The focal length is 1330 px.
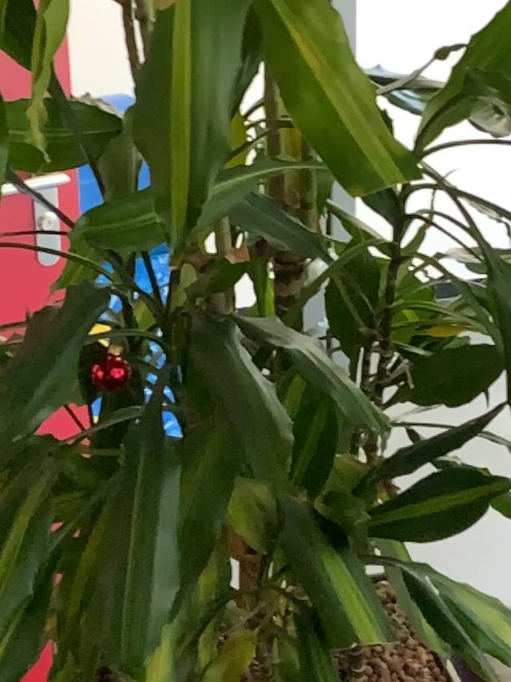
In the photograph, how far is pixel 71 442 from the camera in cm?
108

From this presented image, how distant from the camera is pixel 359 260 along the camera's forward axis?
1.16 m

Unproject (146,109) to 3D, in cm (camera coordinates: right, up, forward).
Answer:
(-7, 14, 83)

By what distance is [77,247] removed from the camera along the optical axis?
93cm

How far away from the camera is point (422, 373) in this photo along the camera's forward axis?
1.22 m

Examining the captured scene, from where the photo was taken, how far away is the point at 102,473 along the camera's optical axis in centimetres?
107

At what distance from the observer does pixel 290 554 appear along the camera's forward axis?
1072mm

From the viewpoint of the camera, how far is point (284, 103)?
0.86 meters

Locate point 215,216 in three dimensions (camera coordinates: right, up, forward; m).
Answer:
(-0.03, 0.09, 0.93)

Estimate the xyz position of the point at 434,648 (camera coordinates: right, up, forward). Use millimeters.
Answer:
(143, -244, 1079)

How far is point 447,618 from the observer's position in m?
1.05

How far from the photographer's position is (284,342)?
1.03 m
